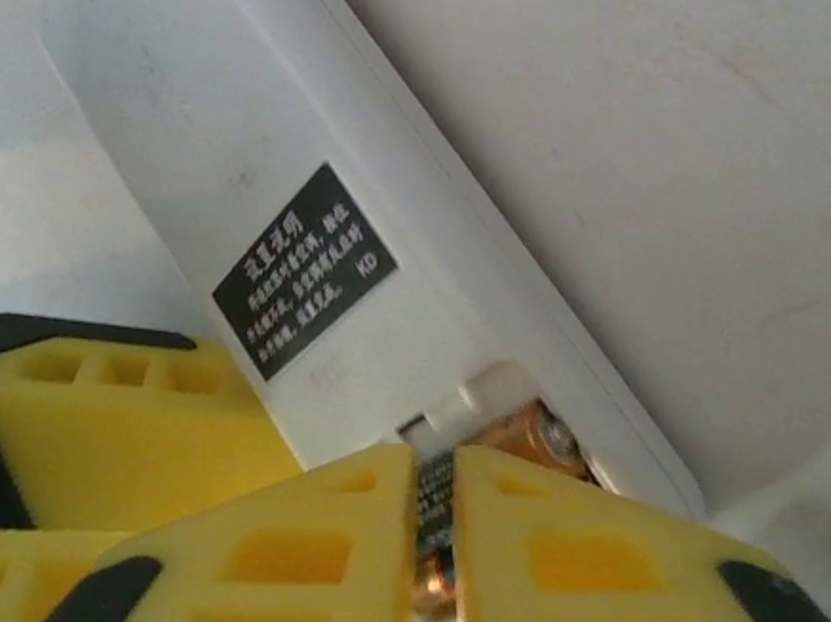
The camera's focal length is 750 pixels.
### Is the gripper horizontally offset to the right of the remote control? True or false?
True

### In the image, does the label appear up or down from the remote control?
Down

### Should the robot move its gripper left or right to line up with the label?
Left

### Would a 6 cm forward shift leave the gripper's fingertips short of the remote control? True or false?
False

